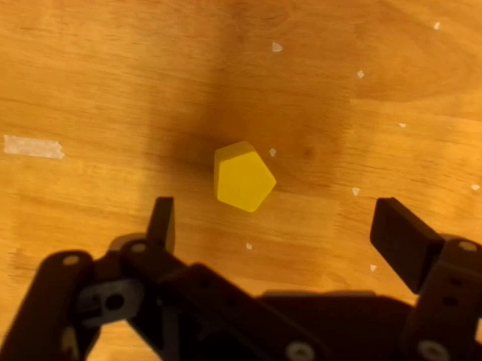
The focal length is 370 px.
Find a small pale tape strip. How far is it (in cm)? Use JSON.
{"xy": [20, 146], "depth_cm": 26.2}
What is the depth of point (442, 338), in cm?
7.3
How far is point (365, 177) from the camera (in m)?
0.286
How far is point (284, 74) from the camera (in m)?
0.260
